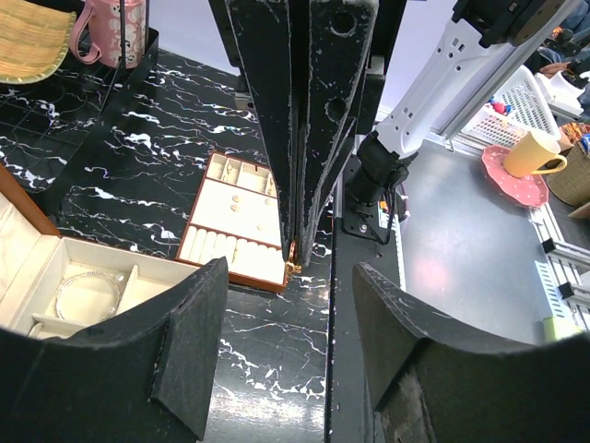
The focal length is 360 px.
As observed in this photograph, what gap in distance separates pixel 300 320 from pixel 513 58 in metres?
0.697

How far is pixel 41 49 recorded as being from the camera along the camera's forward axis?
0.575 metres

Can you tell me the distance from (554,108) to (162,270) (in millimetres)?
1456

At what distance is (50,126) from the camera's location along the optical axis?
54.6cm

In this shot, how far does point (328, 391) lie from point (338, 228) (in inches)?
10.49

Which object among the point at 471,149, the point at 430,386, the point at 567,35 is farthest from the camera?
the point at 567,35

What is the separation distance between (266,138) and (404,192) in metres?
0.631

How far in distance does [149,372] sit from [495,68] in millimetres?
924

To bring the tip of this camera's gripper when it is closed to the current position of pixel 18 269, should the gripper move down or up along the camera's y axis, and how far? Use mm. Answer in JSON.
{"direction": "down", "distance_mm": 26}

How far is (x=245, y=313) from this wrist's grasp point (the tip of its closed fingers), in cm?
36.2

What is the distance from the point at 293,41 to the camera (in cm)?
12.6

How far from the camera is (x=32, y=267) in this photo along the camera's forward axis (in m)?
0.374

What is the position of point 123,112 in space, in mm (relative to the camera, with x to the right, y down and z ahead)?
(-294, -192, 610)

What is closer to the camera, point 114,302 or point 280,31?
point 280,31

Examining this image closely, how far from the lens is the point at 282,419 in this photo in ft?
1.419

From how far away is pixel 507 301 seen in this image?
2.203 ft

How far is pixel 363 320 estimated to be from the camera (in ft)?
0.424

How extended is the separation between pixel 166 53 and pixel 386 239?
577 millimetres

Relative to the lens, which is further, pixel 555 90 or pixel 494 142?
pixel 555 90

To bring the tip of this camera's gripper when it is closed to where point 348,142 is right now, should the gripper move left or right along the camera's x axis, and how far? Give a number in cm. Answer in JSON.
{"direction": "right", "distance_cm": 3.2}

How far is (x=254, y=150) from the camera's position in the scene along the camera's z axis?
0.665 m

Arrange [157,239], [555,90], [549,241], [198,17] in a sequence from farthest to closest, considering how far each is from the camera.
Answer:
[555,90] > [549,241] > [198,17] > [157,239]

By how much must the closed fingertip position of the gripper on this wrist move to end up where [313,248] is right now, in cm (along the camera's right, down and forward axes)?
(3.1, 2.0, 44.1)

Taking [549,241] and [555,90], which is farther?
[555,90]

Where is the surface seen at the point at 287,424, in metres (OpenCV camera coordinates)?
(-0.011, 0.241, 0.432)

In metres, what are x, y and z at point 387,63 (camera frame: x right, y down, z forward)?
(0.042, -0.075, 0.166)

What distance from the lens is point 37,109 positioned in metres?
0.555
